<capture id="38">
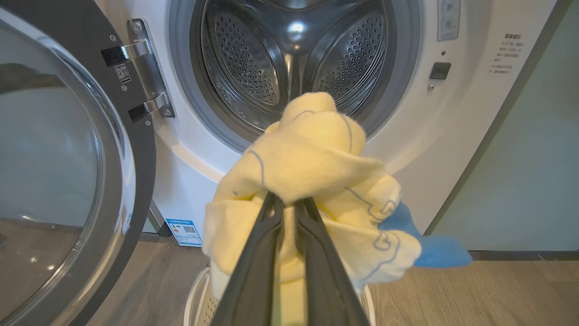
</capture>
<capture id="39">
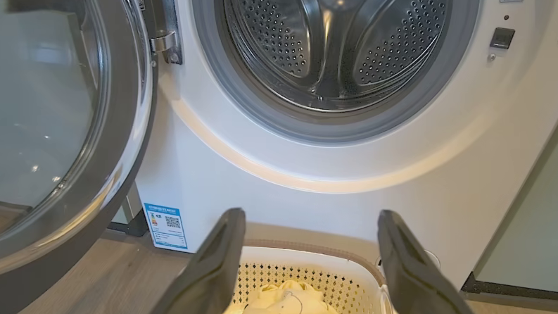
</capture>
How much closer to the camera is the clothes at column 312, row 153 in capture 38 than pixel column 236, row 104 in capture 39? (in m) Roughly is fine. 0.42
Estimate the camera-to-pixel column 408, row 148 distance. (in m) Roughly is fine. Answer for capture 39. 0.47
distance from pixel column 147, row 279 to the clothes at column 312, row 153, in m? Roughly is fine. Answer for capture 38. 0.69
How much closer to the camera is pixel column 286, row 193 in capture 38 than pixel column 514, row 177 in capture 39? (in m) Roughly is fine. 0.37
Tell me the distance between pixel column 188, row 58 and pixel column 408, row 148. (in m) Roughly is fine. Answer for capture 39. 0.32
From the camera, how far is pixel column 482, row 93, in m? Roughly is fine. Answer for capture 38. 0.28
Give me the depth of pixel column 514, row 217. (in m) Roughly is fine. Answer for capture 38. 0.43
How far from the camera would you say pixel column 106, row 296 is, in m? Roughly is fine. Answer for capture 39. 0.66
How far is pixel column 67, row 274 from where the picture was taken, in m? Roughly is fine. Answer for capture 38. 0.22
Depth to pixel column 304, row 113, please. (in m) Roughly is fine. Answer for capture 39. 0.50
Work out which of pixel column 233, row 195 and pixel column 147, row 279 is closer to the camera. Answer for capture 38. pixel column 233, row 195
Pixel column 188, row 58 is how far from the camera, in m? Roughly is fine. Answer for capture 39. 0.47
